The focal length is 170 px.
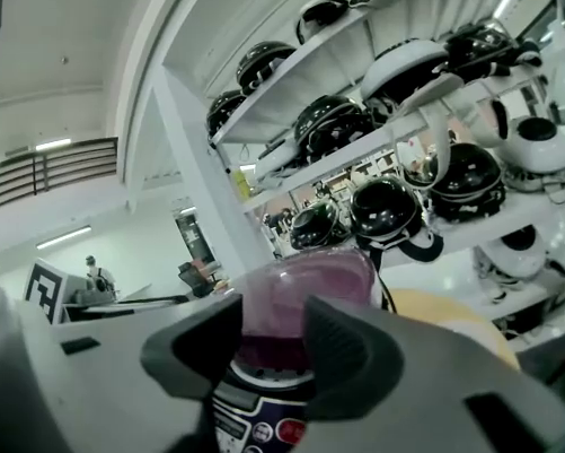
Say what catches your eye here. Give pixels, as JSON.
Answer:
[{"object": "lid", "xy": [307, 285]}]

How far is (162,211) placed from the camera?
3.70 metres

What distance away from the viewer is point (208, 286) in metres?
3.34

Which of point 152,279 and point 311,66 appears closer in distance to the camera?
point 311,66

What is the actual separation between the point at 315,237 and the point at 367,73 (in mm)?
762

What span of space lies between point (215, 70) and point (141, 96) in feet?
2.55

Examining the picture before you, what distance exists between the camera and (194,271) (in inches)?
133.76

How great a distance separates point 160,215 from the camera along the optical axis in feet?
11.92

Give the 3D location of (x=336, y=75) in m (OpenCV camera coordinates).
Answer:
(0.295, -0.777, 0.672)

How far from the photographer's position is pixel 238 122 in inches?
29.22

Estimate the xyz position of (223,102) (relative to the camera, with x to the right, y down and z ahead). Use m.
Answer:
(-0.297, -0.629, 0.705)

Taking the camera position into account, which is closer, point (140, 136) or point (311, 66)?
point (311, 66)

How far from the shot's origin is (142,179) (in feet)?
6.84

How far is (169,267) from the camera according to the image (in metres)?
3.52

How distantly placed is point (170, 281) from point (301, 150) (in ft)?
13.58

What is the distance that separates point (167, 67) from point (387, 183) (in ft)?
5.14

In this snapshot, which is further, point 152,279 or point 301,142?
point 152,279

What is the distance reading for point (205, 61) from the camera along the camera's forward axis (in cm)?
107.2
